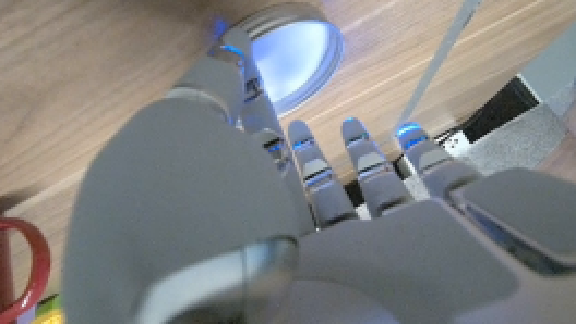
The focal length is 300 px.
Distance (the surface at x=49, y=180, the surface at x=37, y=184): 7 mm
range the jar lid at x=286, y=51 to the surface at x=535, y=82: 1774 mm
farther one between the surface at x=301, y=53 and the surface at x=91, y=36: the surface at x=301, y=53
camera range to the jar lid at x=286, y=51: 170 mm
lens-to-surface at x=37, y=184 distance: 176 mm
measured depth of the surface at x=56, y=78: 119 mm
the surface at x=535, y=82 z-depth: 1491 mm
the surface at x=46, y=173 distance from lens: 171 mm
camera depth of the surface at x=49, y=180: 178 mm
